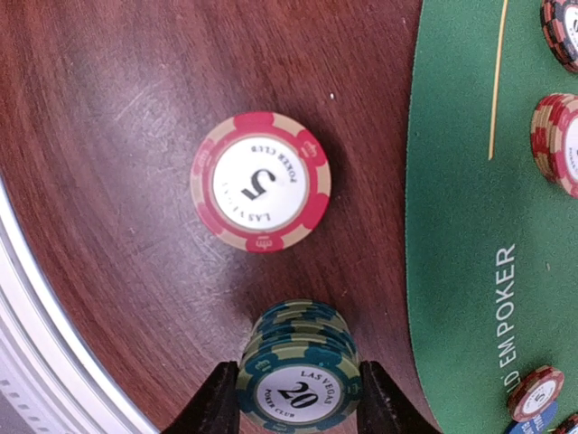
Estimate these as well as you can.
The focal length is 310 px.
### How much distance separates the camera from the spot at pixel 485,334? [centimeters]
Its depth is about 11.7 cm.

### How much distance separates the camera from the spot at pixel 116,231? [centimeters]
Its depth is about 10.7 cm.

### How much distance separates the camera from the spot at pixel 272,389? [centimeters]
Its depth is about 8.3 cm.

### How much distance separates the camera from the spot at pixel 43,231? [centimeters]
Its depth is about 10.6 cm.

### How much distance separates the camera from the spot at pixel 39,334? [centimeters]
Its depth is about 11.6 cm.

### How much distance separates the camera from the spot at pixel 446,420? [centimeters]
Its depth is about 12.9 cm.

